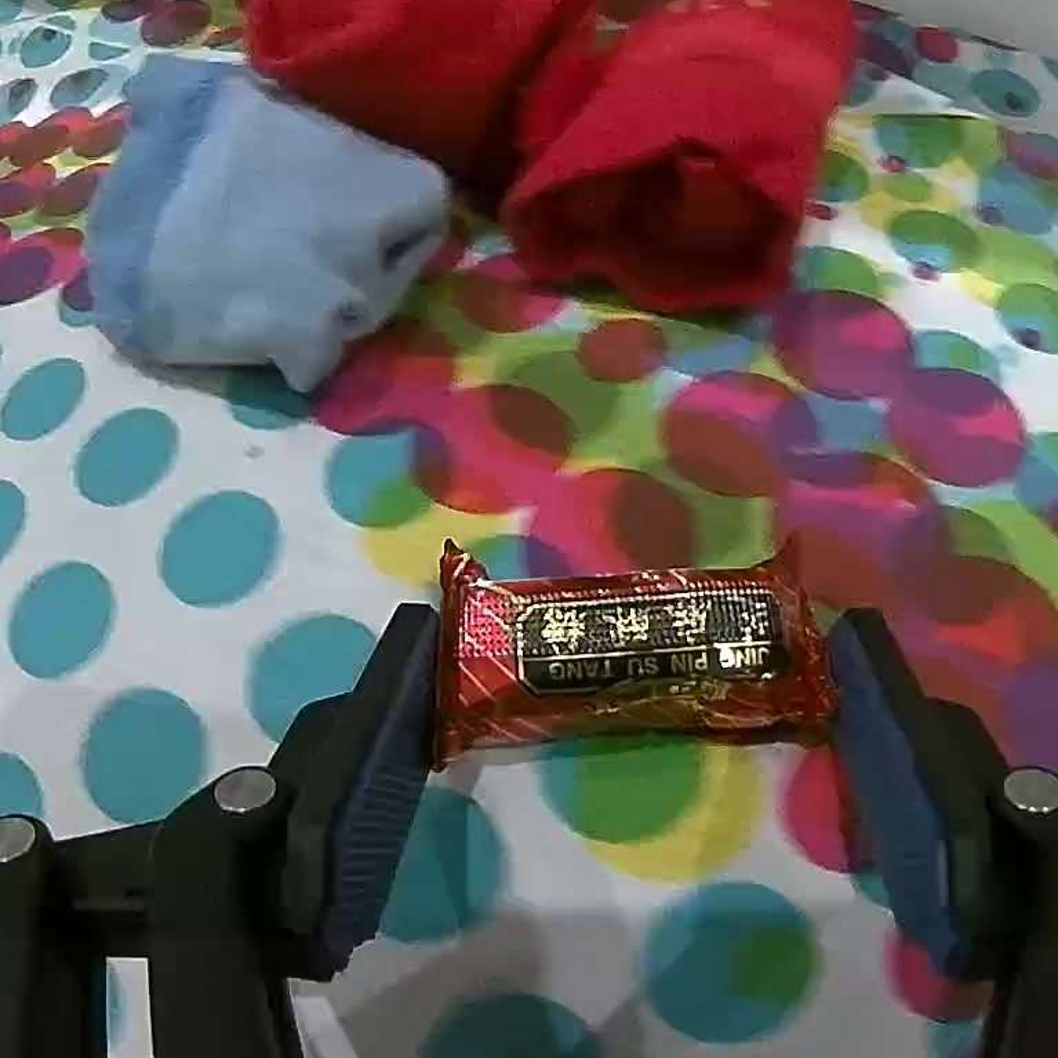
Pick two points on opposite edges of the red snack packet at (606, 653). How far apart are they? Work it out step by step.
Actual size ~ 5.2 cm
Opposite edges: (442, 653), (824, 653)
Size in the image = 824 - 442 = 382 px
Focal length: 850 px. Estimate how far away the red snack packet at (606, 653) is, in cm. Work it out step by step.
Depth = focal length * actual size / size in the image = 850 * 5.2 / 382 = 11.6 cm
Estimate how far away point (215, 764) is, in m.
0.114
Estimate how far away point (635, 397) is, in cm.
16.3
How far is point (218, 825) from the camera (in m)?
0.067
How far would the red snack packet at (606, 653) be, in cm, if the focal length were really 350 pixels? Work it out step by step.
Depth = focal length * actual size / size in the image = 350 * 5.2 / 382 = 4.8 cm
